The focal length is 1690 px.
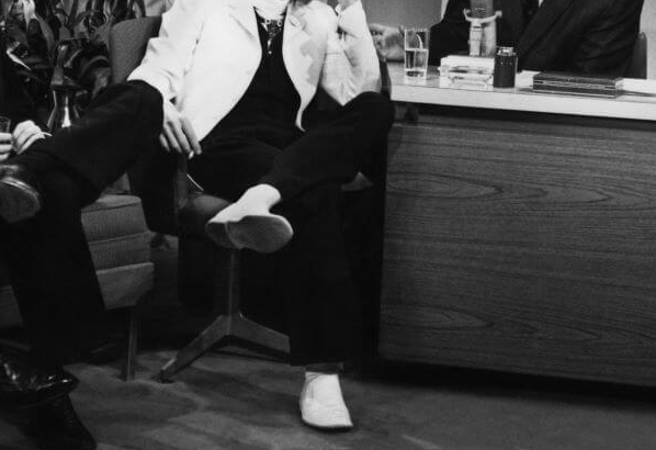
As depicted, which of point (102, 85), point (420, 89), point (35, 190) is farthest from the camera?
point (102, 85)

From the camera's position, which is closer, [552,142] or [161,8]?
[552,142]

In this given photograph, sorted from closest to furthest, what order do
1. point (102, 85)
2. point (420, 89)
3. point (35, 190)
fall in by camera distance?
point (35, 190), point (420, 89), point (102, 85)

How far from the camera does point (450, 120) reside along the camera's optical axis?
3972 millimetres

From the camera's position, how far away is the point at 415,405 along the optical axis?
388 centimetres

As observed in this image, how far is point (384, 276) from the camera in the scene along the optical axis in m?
4.01

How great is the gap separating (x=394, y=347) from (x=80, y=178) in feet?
3.01

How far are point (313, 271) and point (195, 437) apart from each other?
453 mm

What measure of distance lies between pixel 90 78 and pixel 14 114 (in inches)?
55.0

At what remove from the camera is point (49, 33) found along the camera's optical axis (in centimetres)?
516

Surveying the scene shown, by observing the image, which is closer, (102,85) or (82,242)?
(82,242)

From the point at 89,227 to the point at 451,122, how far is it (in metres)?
0.88

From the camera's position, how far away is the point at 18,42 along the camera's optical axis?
17.0 feet

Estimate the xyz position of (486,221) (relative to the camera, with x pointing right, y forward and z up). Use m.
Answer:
(0.37, 3.92, 0.01)

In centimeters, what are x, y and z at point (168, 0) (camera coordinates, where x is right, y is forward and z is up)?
(-54, 566, 76)

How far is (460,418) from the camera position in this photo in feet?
12.4

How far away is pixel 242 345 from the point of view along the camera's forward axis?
14.5ft

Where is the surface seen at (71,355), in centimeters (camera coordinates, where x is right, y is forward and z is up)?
(-53, 348, -27)

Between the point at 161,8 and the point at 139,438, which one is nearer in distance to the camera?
the point at 139,438

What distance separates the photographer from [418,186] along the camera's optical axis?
397 centimetres

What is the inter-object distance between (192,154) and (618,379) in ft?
3.66

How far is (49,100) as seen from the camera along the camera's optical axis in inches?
212

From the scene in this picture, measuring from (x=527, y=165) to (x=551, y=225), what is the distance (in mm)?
149
